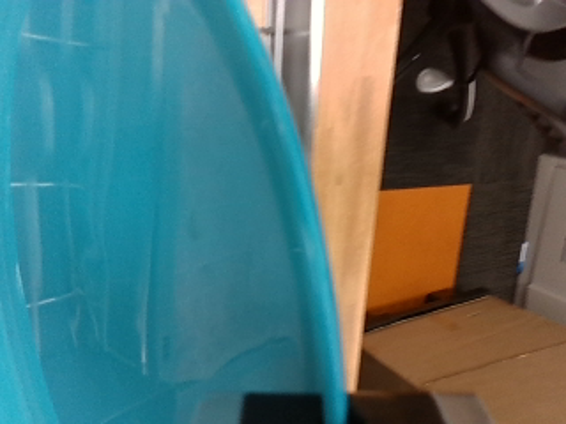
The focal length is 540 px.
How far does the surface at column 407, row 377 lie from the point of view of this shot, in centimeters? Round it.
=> 125
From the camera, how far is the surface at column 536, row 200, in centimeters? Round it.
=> 189
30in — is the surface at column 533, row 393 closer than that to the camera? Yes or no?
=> No
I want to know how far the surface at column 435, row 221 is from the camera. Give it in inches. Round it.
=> 65
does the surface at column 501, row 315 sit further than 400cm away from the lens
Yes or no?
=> No
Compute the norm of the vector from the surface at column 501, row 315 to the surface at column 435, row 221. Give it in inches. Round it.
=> 13
